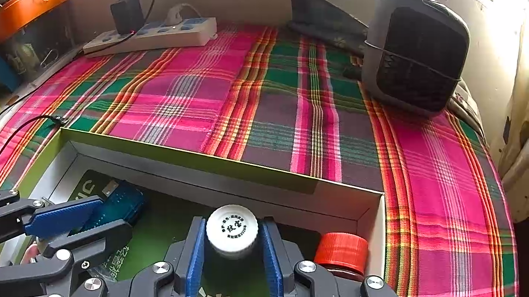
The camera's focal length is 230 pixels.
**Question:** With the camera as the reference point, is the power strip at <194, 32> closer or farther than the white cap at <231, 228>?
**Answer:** Farther

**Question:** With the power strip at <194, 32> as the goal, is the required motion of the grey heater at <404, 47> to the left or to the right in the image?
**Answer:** Left

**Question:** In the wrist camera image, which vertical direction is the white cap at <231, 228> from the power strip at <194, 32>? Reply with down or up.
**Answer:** Down

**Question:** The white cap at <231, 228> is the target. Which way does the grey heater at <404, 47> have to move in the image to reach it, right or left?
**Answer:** Left

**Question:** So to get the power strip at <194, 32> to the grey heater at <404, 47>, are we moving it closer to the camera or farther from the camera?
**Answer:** Closer

